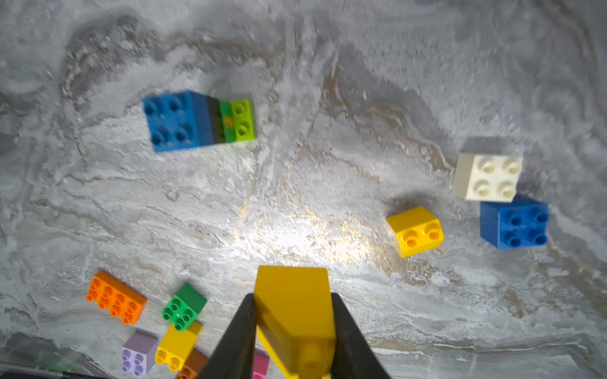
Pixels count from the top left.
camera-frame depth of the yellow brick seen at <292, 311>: 8.0 centimeters
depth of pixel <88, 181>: 22.4 centimeters
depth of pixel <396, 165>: 18.1 centimeters
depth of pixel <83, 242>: 24.3 centimeters
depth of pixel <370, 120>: 17.6 centimeters
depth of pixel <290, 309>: 8.1 centimeters
